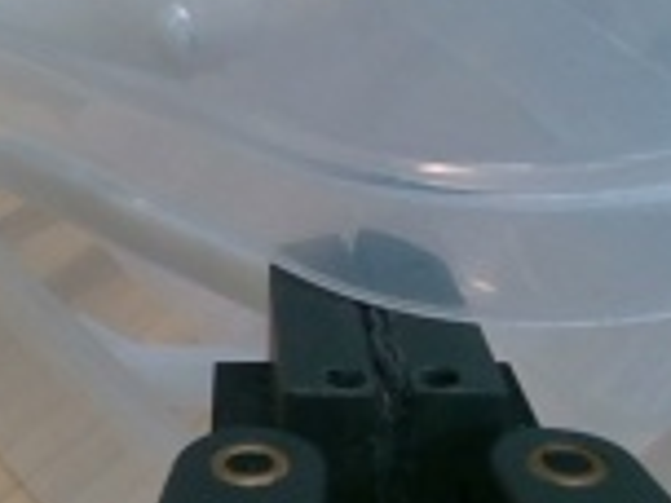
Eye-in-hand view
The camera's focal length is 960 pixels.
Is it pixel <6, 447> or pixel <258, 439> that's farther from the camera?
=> pixel <6, 447>
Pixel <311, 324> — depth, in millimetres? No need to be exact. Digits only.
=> 93
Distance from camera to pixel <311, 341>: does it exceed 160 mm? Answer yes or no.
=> no
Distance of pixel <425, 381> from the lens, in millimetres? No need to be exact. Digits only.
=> 84
